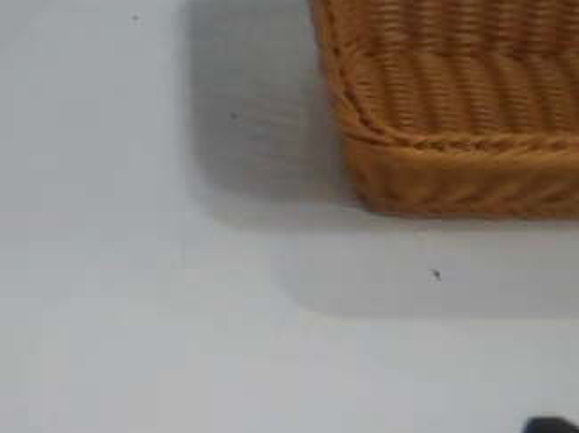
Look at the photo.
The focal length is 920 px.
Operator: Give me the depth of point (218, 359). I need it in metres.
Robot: 0.391
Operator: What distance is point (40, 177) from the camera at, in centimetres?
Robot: 44.5
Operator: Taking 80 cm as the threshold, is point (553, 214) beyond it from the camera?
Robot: No
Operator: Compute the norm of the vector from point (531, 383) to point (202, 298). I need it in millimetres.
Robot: 146
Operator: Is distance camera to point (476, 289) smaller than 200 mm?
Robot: No
